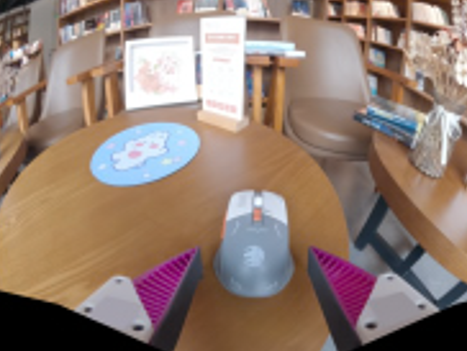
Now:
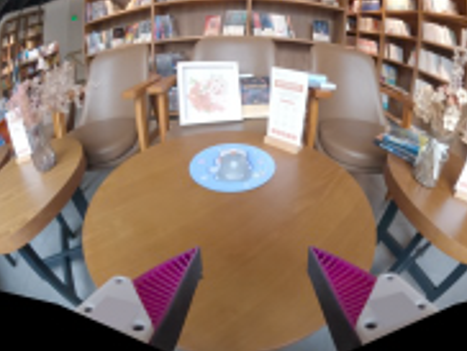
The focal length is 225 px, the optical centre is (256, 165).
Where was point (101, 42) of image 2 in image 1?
[73, 34]
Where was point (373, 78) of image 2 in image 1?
[356, 52]
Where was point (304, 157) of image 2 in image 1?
[248, 136]
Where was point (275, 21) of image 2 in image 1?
[249, 1]
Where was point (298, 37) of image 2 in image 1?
[275, 16]
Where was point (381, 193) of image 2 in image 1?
[370, 187]
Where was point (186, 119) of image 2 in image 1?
[132, 102]
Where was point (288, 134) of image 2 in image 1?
[226, 106]
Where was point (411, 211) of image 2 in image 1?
[408, 211]
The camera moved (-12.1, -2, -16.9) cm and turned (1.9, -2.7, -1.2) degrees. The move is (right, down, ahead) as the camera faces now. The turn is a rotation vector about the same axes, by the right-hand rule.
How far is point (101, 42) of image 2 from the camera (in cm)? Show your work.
In image 1: (73, 34)
Lens distortion: too large to triangulate
Estimated depth: about 156.8 cm
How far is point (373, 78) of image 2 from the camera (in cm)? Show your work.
In image 1: (356, 52)
Lens distortion: too large to triangulate
Estimated depth: about 114.4 cm
